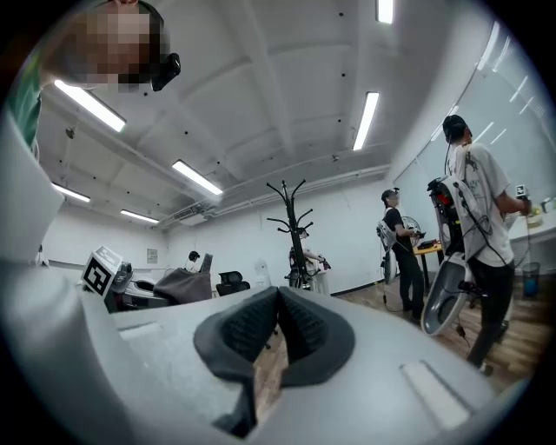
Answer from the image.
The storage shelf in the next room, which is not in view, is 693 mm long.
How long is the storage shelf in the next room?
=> 693 mm
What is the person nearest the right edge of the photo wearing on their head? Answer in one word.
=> Cap
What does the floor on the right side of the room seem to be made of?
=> It seems to be made of wood or wood-look planks.
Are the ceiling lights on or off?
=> They are on.
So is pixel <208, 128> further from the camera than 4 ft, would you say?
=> yes
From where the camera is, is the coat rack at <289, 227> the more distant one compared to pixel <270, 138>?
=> no
